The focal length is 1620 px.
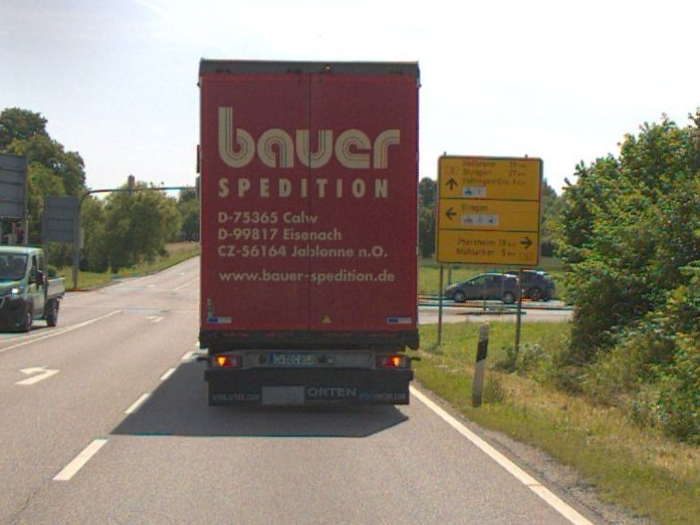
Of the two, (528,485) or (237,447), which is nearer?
(528,485)

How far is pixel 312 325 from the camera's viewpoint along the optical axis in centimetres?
1848

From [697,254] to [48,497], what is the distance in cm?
1638

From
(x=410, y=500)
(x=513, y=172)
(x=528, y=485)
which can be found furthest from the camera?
(x=513, y=172)

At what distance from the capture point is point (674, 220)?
26226 millimetres

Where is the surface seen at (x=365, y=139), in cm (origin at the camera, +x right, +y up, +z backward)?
(17, 134, -1853)

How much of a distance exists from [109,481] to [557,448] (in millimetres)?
4818

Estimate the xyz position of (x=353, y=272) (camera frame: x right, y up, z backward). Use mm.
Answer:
(31, -113, -18546)

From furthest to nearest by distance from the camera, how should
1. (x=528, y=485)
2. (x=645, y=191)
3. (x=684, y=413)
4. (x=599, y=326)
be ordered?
(x=645, y=191), (x=599, y=326), (x=684, y=413), (x=528, y=485)

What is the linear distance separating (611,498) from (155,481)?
3446 millimetres

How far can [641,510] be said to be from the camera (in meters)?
11.1

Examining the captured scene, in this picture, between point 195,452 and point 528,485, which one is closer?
point 528,485

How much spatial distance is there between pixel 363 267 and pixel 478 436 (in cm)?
305

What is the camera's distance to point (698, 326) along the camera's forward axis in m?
24.5

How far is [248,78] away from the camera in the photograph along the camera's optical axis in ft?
60.7

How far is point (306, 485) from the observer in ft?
40.0

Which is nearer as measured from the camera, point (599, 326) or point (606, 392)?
point (606, 392)

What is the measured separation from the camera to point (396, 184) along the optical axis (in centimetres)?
1855

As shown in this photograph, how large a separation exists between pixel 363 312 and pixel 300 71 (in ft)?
8.87

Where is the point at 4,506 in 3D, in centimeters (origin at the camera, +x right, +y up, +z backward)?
(-230, -155, -1075)

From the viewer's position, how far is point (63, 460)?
13.7 m

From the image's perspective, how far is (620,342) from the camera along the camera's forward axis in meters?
26.7

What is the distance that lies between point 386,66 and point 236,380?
3.83m
